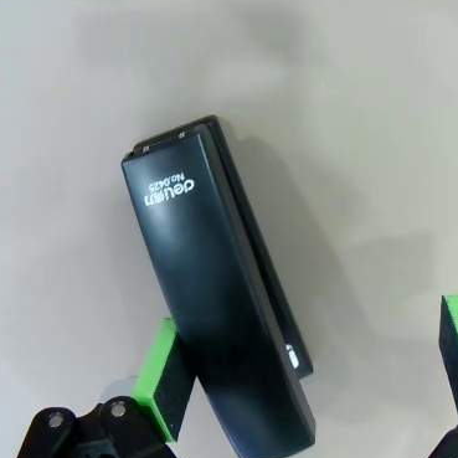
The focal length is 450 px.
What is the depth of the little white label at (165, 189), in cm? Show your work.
Real span ≈ 1.6 cm
Edges: (144, 197), (192, 179)
Span in the image = √((192 − 144)² + (197 − 179)²) = 51 px
Depth = focal length × real span / span in the image = 450 × 1.6 / 51 = 14.1 cm
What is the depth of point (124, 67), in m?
0.16
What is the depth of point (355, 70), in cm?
16.1
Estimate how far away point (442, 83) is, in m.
0.16
